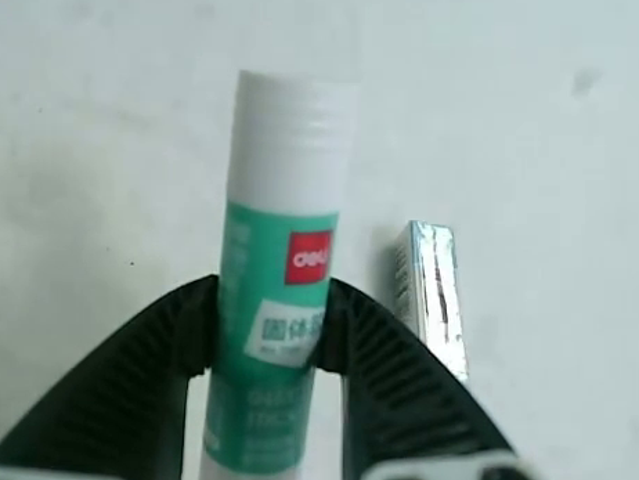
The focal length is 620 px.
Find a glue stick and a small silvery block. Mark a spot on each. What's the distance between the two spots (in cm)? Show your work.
Glue stick: pixel (278, 327), depth: about 11.8 cm
Small silvery block: pixel (433, 293), depth: about 19.9 cm
Gap across the image: about 4.6 cm
Depth gap = 19.9 - 11.8 = 8.1 cm
Total distance = sqrt(gap across the image^2 + depth gap^2) = sqrt(4.6^2 + 8.1^2) = 9.3 cm
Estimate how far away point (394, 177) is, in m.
0.24
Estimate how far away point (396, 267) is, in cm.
21.8
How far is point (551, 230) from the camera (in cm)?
24.7
